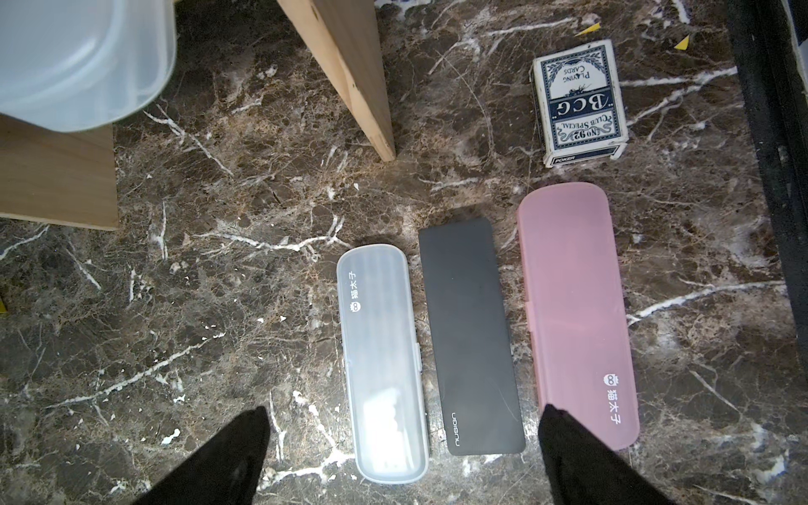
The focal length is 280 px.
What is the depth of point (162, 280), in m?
0.362
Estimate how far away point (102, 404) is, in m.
0.370
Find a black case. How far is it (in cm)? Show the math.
Position in the image: (458, 256)
Opposite edges: (433, 345), (508, 334)
Apparent size = √((508 − 433)² + (345 − 334)²) = 76 px
Physical size ≈ 7.0 cm
Depth = focal length × physical size ÷ apparent size = 280 × 7.0 ÷ 76 = 25.8 cm
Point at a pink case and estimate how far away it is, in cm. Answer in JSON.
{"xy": [573, 290], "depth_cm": 25.4}
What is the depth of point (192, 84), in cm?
36.9
